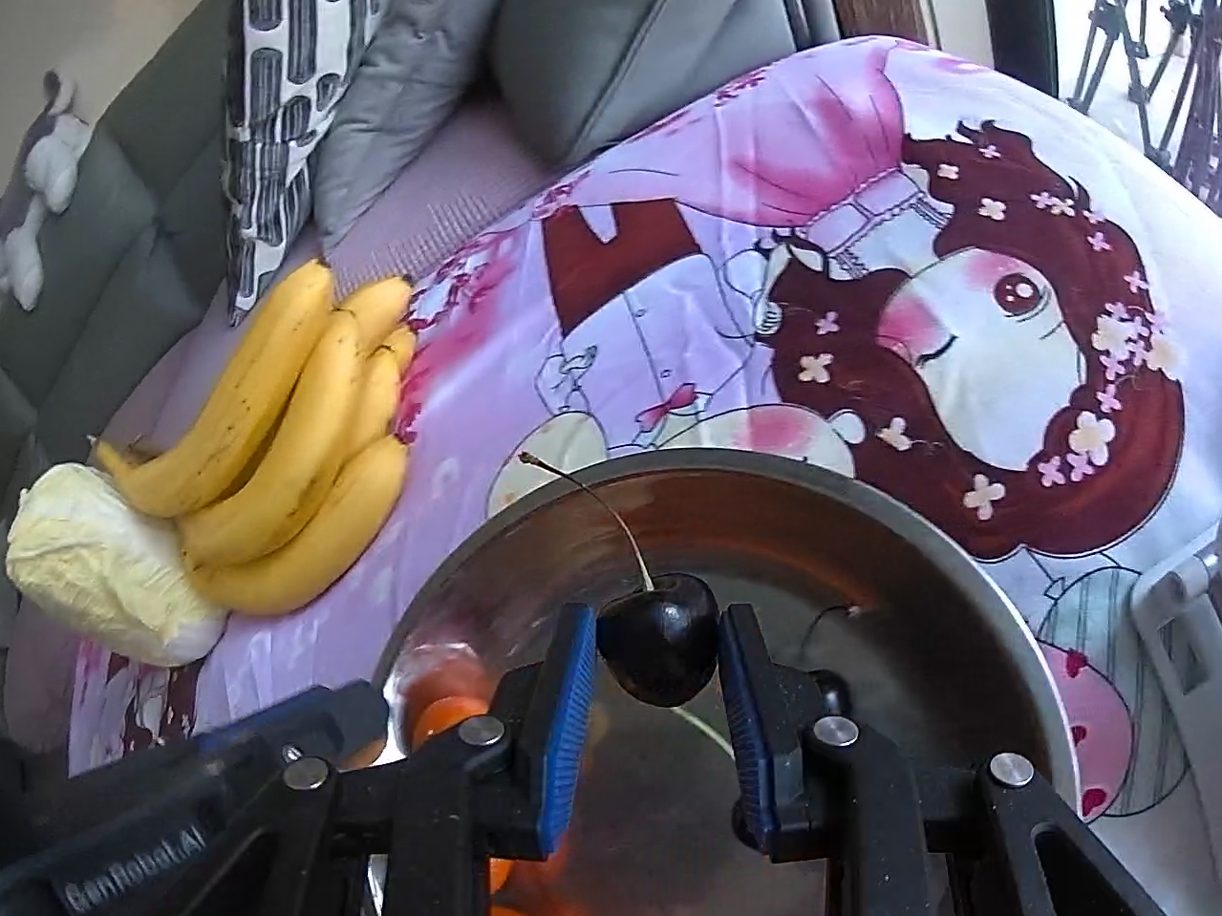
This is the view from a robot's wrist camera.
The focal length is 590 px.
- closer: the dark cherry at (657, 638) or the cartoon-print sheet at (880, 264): the dark cherry
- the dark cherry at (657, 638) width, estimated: 27 mm
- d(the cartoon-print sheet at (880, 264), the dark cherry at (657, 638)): 177 mm
